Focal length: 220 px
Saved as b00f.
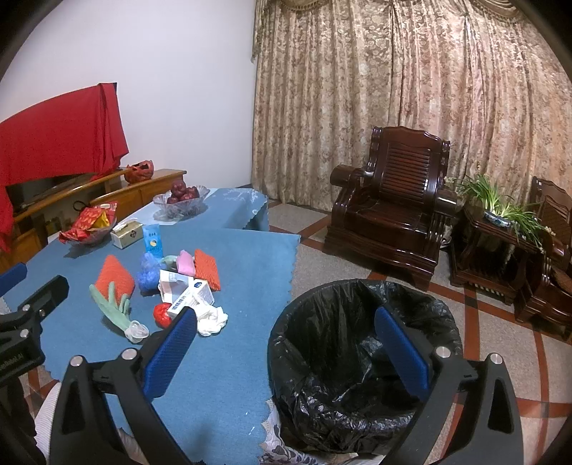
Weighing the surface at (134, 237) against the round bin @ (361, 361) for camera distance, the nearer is the round bin @ (361, 361).
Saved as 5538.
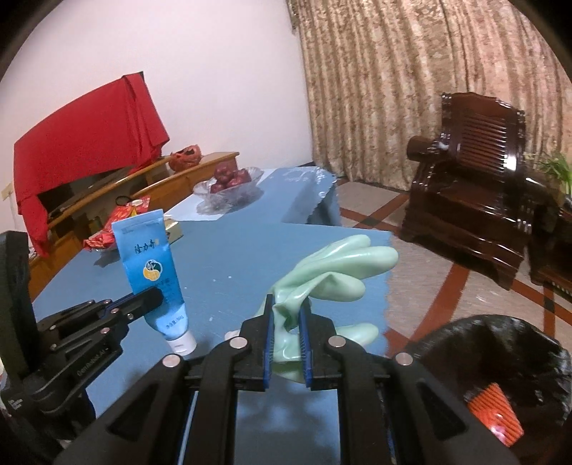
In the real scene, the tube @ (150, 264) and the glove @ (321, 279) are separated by 14 cm, point to point.
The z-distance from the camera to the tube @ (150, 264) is 16 cm.
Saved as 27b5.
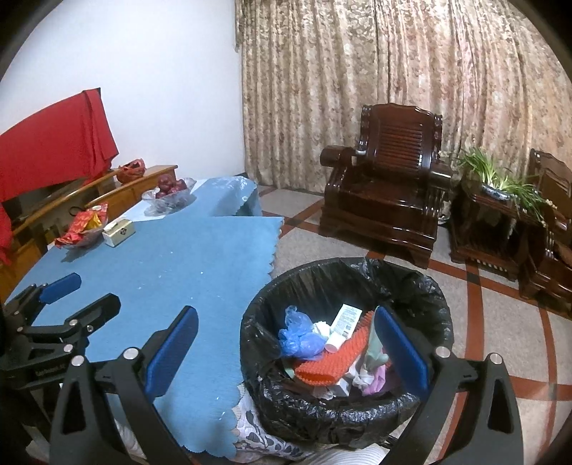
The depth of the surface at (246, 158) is 272 cm.
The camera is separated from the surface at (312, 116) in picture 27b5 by 200 cm.
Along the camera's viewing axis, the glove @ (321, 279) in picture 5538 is 13 cm out.
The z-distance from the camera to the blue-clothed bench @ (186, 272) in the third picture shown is 49 cm.
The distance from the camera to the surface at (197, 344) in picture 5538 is 30 cm.
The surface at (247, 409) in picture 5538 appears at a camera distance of 21 cm.
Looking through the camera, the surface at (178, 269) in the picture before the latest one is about 48 cm away.
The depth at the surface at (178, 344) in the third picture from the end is 8 cm.
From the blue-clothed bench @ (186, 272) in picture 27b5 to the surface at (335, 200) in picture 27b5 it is 113 cm.
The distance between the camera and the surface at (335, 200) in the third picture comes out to 140 cm.
